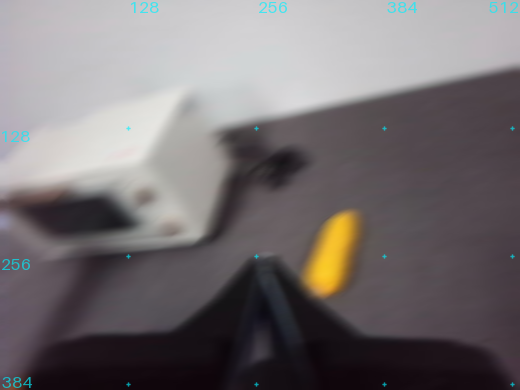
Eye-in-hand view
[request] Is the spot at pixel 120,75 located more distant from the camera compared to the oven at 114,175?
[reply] Yes.
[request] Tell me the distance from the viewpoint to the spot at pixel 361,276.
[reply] 480mm.
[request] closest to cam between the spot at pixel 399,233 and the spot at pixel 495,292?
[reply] The spot at pixel 495,292.
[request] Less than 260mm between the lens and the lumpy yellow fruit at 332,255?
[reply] No.
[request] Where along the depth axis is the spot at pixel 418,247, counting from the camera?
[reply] 481mm.
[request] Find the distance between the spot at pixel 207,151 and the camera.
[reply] 628mm.
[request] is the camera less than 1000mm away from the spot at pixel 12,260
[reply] Yes.
